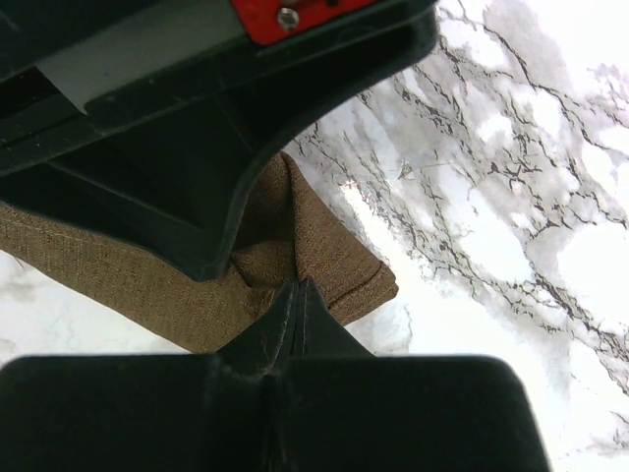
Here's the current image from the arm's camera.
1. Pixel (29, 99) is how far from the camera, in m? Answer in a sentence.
Pixel (29, 99) lies at roughly 0.063 meters from the camera.
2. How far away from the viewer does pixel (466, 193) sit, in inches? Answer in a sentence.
The camera sees pixel (466, 193) at a depth of 7.3 inches.
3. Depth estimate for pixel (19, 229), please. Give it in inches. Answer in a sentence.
Relative to the camera, pixel (19, 229) sits at a depth of 6.2 inches.
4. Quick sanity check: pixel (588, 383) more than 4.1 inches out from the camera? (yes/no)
Yes.
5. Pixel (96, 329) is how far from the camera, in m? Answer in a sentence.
Seen from the camera, pixel (96, 329) lies at a depth of 0.183 meters.
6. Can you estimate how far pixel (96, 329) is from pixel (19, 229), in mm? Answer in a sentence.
Measured in 3D, the distance from pixel (19, 229) to pixel (96, 329) is 56 millimeters.
